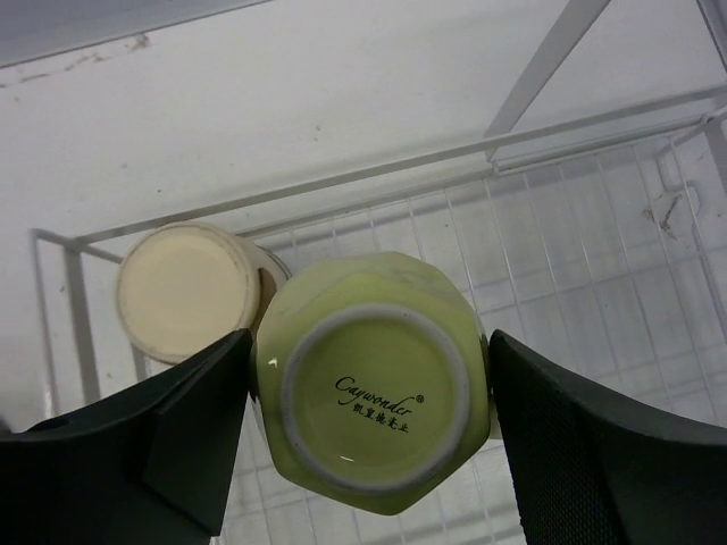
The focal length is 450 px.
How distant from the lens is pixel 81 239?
0.22m

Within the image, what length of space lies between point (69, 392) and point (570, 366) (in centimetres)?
36.0

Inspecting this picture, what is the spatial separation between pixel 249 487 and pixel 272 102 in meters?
0.28

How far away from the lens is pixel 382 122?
0.35 m

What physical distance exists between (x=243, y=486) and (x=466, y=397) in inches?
10.13

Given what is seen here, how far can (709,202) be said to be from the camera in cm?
34.4

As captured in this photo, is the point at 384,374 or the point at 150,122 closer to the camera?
the point at 384,374

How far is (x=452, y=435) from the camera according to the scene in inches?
4.29

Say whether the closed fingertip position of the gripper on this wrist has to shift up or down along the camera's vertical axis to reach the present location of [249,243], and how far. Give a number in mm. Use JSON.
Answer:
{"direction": "up", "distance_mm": 35}

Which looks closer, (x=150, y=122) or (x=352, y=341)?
(x=352, y=341)

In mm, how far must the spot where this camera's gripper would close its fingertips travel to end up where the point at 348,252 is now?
187

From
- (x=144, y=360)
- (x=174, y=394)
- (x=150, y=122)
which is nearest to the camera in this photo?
(x=174, y=394)

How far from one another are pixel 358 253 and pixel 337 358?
228 millimetres

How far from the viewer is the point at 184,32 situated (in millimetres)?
352

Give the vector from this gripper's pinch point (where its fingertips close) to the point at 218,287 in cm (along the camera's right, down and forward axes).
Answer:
(-6.7, -1.4, 4.9)

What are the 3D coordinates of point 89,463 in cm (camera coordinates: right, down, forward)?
(-3.9, 2.5, 6.0)

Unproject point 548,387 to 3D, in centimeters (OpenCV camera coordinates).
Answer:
(3.7, 2.3, 9.5)

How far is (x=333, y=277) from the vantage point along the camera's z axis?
111 mm

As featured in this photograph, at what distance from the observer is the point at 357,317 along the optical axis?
105 mm

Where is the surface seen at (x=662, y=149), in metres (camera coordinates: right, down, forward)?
(0.229, -0.103, 0.349)

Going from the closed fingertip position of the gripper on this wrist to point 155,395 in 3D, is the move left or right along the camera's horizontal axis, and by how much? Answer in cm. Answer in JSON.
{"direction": "left", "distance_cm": 4.2}

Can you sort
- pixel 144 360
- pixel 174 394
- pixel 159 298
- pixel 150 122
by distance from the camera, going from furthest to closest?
pixel 150 122
pixel 144 360
pixel 159 298
pixel 174 394

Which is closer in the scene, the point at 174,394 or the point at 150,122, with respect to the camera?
the point at 174,394

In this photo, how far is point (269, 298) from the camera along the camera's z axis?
21.1 cm

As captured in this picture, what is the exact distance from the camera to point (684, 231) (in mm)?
341

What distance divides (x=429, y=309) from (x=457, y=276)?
0.752 ft

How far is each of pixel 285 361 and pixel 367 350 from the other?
0.064 ft
